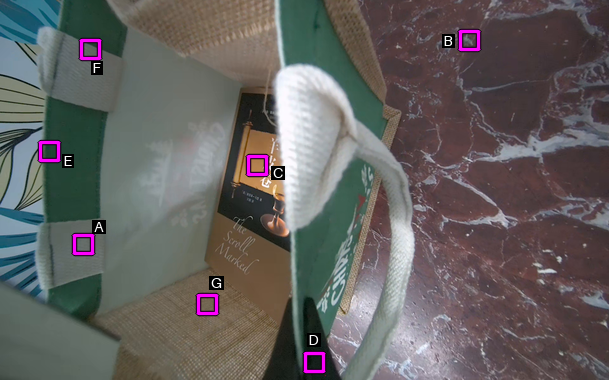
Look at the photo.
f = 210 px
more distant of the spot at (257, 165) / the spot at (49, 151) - The spot at (257, 165)
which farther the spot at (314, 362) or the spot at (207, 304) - The spot at (207, 304)
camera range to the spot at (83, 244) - 16.1 centimetres
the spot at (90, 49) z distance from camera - 13.8 centimetres
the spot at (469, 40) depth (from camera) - 23.7 centimetres
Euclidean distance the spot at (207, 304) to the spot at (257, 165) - 14.5 centimetres
